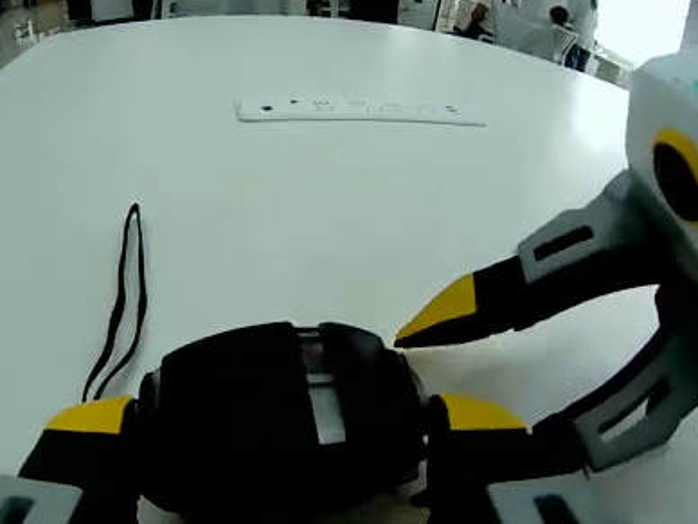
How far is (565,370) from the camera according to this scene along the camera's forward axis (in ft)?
0.65

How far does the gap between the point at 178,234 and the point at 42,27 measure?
556.8cm

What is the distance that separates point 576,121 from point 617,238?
1.955ft

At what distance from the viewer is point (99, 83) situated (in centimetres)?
36.6

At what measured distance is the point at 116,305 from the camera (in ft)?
0.54

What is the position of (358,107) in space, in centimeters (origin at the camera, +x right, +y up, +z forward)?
(1.4, 17.0, 39.6)

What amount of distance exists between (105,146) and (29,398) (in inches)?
9.13

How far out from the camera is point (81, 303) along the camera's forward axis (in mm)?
167

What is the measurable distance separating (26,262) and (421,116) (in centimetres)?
40.8

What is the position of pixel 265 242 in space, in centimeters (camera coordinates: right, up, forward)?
(-5.1, 1.2, 22.6)

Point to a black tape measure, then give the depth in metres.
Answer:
(279, 429), 0.074 metres

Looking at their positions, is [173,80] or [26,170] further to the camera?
[173,80]

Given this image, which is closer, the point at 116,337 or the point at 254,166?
the point at 116,337

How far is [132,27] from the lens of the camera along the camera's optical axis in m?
0.60

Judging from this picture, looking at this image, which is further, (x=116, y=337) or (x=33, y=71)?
(x=33, y=71)

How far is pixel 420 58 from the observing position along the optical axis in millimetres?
629

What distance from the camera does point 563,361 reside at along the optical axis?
0.20 m

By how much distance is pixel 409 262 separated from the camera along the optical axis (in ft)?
0.78
